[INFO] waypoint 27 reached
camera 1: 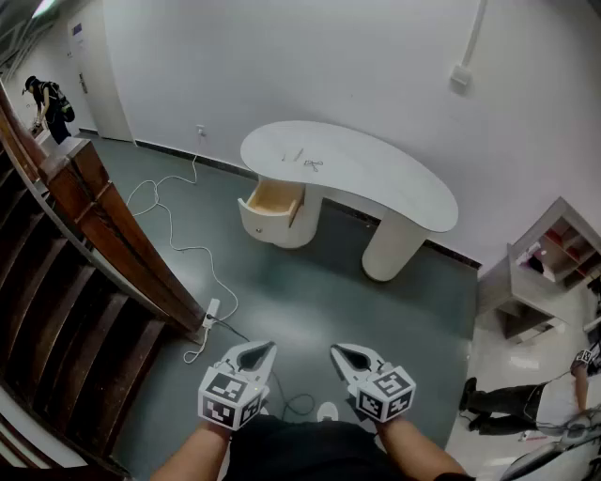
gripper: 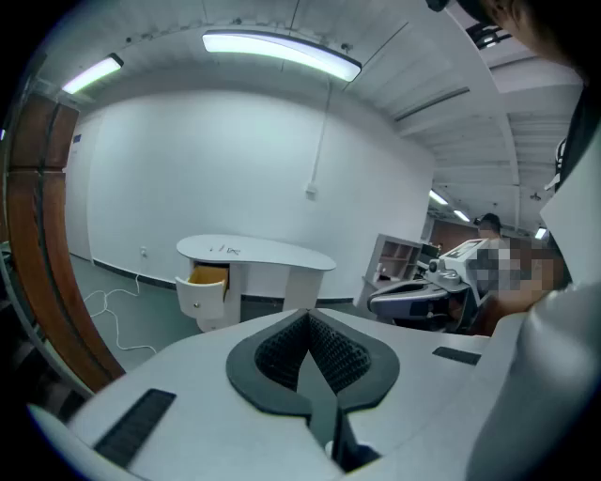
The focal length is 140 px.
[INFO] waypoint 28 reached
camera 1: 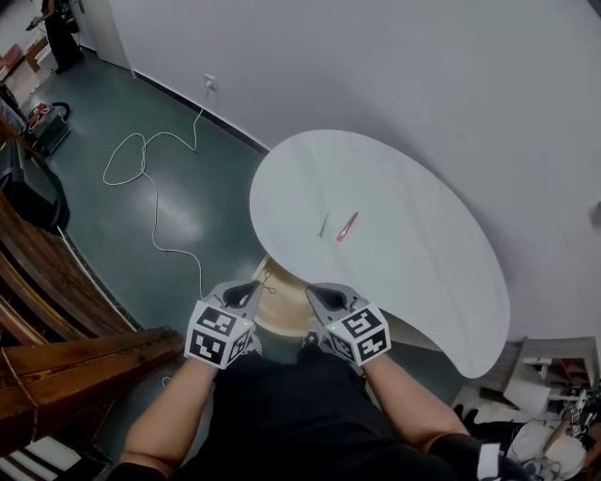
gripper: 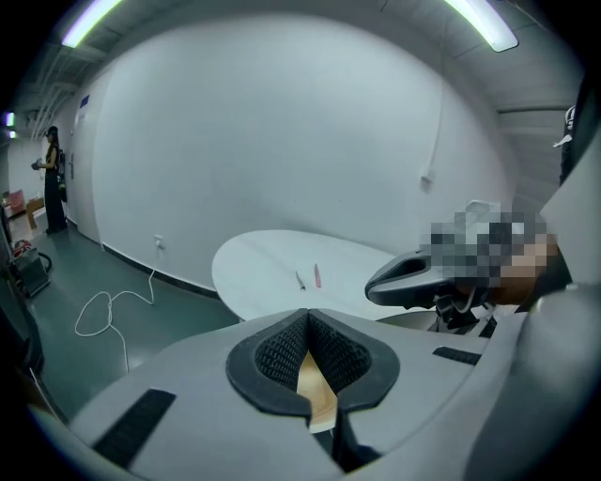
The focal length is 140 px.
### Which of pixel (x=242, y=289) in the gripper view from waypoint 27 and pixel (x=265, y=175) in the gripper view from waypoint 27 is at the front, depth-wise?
pixel (x=265, y=175) in the gripper view from waypoint 27

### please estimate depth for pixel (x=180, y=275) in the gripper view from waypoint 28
0.96 m

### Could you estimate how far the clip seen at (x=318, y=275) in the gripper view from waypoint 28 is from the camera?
0.46 m

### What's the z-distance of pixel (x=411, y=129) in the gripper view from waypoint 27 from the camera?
1.17 m

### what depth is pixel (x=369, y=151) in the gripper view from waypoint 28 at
0.67 m

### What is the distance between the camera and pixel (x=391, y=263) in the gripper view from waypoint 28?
0.19 m

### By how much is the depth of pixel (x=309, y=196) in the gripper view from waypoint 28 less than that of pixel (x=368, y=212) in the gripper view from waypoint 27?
0.78 m

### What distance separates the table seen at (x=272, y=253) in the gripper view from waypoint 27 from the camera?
1.06 m

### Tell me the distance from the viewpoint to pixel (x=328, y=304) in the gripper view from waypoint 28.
0.35 m

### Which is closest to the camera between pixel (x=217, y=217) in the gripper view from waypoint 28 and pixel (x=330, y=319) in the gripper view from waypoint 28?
pixel (x=330, y=319) in the gripper view from waypoint 28

